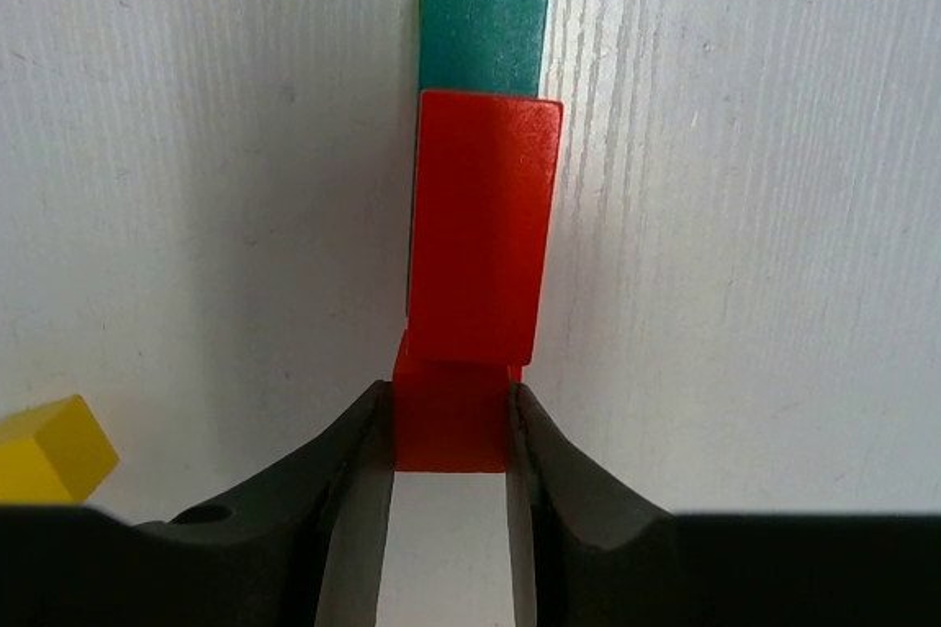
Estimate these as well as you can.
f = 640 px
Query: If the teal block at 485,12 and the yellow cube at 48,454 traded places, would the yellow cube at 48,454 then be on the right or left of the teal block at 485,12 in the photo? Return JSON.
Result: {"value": "right"}
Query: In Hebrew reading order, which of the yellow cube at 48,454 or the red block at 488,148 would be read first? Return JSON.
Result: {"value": "the red block"}
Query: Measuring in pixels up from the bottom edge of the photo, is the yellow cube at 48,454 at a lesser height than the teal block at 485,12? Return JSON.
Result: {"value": "yes"}
